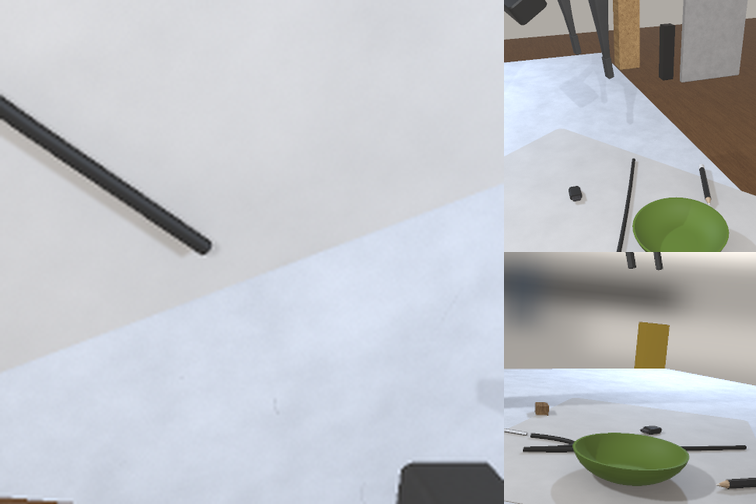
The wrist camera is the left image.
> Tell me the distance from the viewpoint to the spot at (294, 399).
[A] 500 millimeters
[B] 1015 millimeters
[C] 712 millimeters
[A]
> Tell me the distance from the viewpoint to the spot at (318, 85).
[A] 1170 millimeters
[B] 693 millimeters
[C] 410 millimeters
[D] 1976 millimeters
[C]
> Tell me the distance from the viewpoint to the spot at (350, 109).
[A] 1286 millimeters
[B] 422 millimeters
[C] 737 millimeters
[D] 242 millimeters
[B]
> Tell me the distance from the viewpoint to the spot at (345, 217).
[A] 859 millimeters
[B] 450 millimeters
[B]
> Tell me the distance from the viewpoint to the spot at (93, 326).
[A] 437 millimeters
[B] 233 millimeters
[A]
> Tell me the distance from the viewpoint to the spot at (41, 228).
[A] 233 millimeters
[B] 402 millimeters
[B]
